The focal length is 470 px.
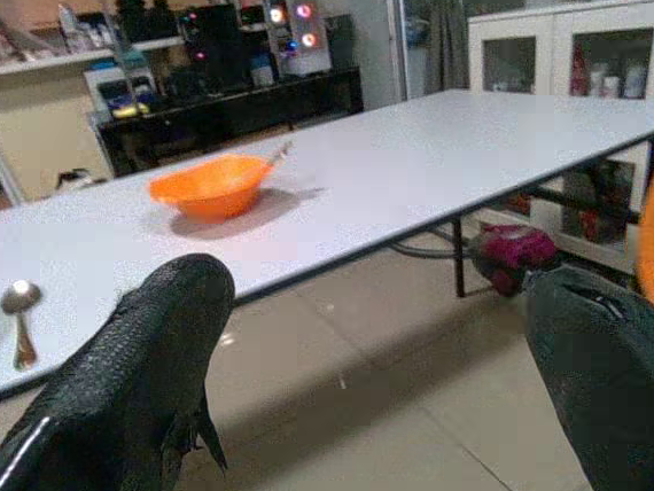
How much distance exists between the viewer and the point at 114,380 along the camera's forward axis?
59 millimetres

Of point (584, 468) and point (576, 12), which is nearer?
point (584, 468)

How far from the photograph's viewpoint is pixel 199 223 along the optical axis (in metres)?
0.67

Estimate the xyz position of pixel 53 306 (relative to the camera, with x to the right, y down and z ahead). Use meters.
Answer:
(-0.294, 0.066, 0.511)

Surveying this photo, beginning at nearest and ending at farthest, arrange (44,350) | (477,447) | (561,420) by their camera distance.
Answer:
(561,420) < (44,350) < (477,447)

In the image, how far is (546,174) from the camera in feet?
2.00

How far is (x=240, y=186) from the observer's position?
24.95 inches

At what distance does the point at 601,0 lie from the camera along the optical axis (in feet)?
3.94

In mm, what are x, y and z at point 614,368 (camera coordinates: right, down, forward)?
(44, 19, 70)

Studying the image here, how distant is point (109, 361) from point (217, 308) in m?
0.04

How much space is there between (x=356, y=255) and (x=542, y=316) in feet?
1.37

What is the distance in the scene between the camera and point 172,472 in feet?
0.24

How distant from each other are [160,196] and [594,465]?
64.0 cm

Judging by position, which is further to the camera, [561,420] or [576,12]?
[576,12]

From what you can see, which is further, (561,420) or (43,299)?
(43,299)

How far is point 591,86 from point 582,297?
154.3 cm

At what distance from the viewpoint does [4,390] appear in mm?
397

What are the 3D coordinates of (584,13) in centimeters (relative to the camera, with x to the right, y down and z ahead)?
(69.1, -62.4, 123.6)

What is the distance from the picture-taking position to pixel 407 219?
0.56 m

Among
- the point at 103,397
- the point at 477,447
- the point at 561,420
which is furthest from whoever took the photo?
the point at 477,447

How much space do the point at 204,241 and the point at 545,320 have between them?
552 mm

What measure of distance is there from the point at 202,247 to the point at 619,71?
51.37 inches

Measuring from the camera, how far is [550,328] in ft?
0.29
